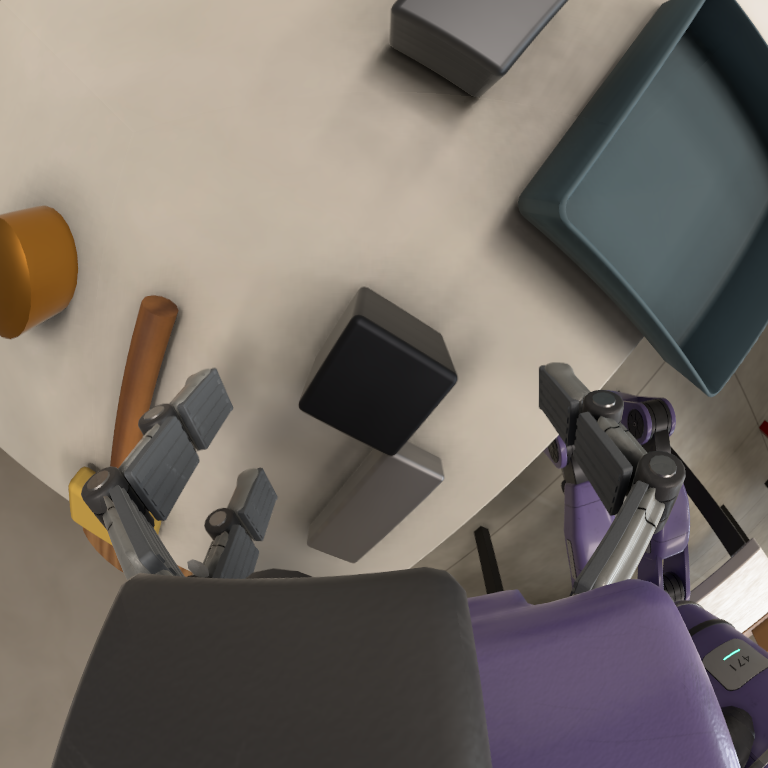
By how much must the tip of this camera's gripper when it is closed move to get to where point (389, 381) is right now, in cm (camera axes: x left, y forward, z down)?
(-0.1, 2.2, -1.4)

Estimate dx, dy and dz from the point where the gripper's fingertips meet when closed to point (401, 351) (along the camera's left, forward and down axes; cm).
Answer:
(-0.6, 1.4, -2.7)

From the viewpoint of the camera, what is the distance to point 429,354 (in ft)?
0.58

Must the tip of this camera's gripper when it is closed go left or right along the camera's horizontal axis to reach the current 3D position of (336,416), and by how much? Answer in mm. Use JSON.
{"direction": "left", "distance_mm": 26}

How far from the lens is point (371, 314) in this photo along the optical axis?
172 millimetres

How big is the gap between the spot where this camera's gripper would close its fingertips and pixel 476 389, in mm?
111

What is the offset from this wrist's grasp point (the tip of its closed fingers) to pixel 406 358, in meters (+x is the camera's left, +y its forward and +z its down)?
(-0.008, 0.016, -0.024)

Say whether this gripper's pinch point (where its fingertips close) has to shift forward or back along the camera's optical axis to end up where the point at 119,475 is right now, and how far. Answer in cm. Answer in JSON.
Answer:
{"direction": "back", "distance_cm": 6.9}

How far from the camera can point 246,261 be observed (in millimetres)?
204

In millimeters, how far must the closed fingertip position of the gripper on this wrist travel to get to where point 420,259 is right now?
101

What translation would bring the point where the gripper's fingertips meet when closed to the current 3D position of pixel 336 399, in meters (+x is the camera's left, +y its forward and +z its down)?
(0.025, 0.027, -0.005)

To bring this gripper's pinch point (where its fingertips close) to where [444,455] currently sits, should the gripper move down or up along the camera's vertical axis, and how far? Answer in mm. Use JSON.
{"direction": "down", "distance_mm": 41}

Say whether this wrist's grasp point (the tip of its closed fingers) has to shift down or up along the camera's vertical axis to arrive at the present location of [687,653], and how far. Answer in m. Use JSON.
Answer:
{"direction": "down", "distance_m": 0.018}

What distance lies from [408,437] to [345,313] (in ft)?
0.25

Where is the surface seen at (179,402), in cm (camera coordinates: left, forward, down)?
(7.2, 11.8, 0.7)

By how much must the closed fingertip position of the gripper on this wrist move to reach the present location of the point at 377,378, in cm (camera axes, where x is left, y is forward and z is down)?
(0.5, 2.1, -1.5)

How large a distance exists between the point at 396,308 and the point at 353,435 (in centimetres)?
7.5

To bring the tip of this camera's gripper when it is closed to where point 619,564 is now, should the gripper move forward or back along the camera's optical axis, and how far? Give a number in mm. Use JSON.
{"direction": "back", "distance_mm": 89}

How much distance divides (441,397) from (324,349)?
0.07m

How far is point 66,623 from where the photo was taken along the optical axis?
1.01 meters
